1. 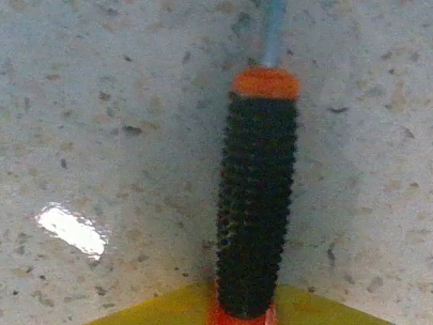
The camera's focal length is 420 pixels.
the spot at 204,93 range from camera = 77 mm
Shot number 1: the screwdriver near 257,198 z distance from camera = 70 mm
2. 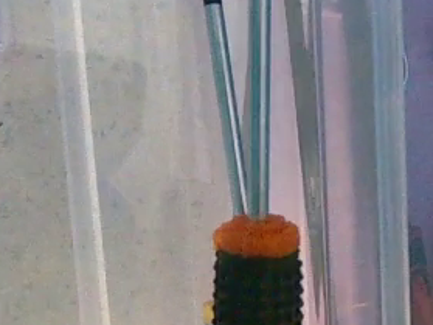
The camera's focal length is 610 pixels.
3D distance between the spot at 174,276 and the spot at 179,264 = 4 mm
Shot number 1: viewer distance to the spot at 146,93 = 77 mm
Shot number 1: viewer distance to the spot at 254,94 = 67 mm
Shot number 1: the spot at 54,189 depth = 85 mm
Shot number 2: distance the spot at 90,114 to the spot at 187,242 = 54 mm
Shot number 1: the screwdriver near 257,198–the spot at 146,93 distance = 28 mm
